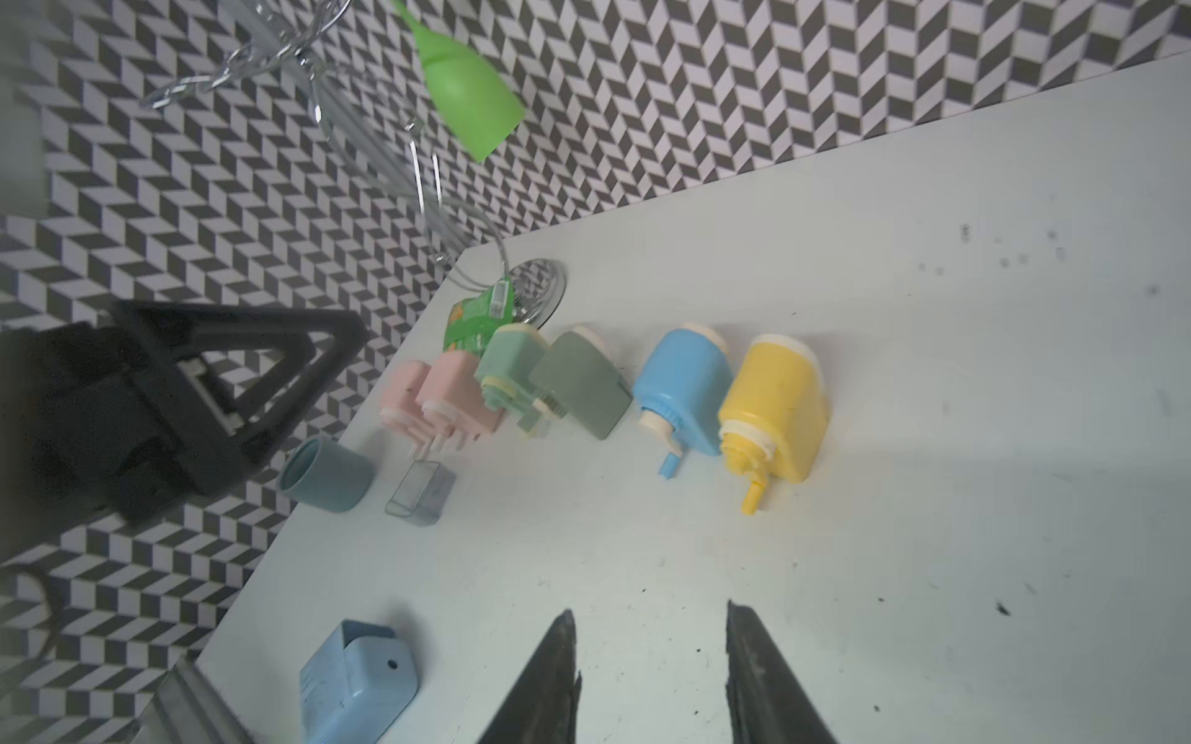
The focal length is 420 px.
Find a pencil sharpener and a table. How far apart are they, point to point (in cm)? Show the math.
Pencil sharpener: pixel (358, 682), depth ≈ 30.3 cm
Table: pixel (902, 450), depth ≈ 27.0 cm
Gap in the image plane ≈ 40.7 cm
Depth gap = 30.3 - 27.0 = 3.3 cm
Straight-line distance = √(gap in the image plane² + depth gap²) = √(40.7² + 3.3²) = 40.8 cm
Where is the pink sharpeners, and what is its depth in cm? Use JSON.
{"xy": [450, 392], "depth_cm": 45.7}
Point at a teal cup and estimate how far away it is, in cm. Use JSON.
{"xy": [327, 473], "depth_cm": 49.0}
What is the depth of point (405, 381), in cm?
47.5
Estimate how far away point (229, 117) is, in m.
0.60
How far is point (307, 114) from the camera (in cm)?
68.0
